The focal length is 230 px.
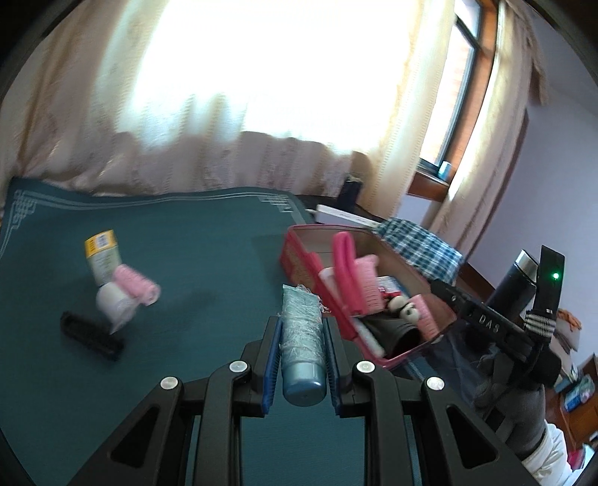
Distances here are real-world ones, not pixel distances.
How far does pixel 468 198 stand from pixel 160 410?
1366mm

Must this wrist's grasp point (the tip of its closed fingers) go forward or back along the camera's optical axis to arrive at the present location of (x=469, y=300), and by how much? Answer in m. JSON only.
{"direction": "forward", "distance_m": 0.039}

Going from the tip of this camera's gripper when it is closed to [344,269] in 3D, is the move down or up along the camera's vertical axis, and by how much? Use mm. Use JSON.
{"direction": "up", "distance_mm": 25}

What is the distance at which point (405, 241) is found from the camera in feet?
1.449

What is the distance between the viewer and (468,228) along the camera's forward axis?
3.797 feet

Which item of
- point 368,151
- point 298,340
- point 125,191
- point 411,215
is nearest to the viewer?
point 298,340

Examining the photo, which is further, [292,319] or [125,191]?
[125,191]

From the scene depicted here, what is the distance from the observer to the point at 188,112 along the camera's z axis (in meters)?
0.342

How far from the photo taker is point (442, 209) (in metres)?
1.039

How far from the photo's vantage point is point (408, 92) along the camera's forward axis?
447mm

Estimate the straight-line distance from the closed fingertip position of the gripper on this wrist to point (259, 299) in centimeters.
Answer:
17.8

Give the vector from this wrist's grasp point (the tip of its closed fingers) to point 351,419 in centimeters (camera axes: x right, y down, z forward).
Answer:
(5.0, 12.7, 6.3)

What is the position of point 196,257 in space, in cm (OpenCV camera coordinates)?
(-16.3, -0.8, 32.7)

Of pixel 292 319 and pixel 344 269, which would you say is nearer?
pixel 292 319

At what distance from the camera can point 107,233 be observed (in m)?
0.233

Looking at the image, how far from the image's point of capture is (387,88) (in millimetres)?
481

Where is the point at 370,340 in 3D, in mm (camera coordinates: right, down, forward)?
(82, 94, 258)

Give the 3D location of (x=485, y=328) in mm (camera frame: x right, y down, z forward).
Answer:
(159, 57, 147)

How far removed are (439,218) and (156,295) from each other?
4.146 feet

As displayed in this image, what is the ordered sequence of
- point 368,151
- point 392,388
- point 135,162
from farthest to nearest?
1. point 368,151
2. point 135,162
3. point 392,388

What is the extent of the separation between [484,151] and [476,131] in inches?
4.63

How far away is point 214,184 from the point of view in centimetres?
50.0

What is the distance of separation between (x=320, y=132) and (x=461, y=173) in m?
0.858

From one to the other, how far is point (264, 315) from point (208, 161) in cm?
37.3

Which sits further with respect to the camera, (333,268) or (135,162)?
(135,162)

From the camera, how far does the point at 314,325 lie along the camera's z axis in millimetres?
112

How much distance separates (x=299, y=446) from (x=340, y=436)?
0.141 feet
